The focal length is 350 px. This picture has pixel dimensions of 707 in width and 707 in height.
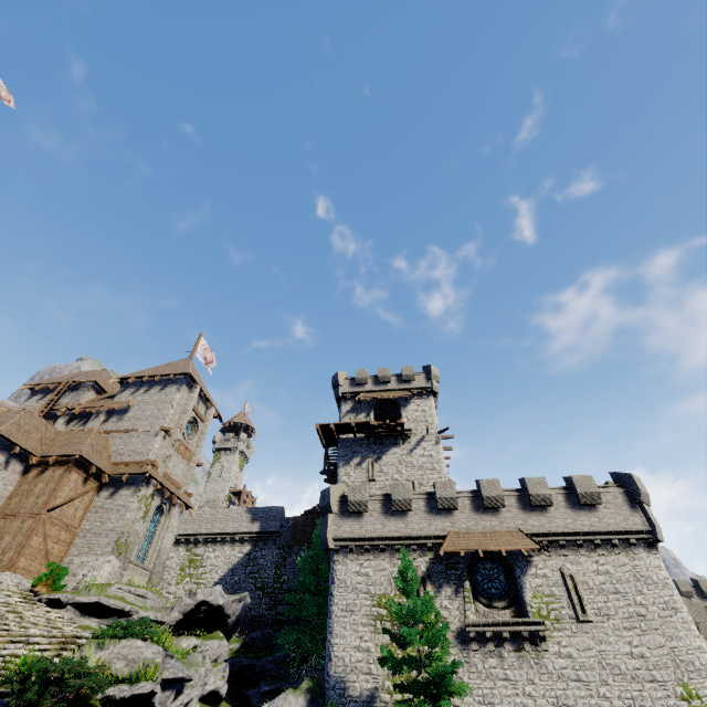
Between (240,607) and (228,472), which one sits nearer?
(240,607)

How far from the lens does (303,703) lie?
1850 cm

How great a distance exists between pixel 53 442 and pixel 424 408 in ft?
99.8

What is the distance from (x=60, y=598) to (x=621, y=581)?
30272 mm

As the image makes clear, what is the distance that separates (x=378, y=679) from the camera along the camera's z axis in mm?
18625

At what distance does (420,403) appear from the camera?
36531 mm

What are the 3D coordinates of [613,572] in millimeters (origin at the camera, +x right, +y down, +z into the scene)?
(15098, 12726, 20516)

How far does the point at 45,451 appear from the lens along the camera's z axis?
23.5 meters

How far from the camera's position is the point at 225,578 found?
34688 mm

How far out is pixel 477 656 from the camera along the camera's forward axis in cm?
1877

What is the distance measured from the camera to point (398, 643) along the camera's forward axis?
56.1ft

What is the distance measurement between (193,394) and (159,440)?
506cm

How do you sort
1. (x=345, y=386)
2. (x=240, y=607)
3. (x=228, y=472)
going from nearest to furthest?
(x=240, y=607) < (x=345, y=386) < (x=228, y=472)

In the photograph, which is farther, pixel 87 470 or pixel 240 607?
pixel 240 607

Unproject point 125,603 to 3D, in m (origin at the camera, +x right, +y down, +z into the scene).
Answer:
(-12.78, 14.01, 19.80)

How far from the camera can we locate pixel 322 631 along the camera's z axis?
25.8 meters

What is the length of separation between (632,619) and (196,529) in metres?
37.2

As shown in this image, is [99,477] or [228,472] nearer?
[99,477]

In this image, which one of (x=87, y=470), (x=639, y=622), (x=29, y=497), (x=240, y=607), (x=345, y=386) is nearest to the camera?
(x=639, y=622)

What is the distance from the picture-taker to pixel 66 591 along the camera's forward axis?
18594 mm

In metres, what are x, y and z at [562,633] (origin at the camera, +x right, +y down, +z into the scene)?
(11.24, 15.04, 18.98)

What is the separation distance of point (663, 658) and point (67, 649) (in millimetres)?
26141

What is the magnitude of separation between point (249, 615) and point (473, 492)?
24.3 metres
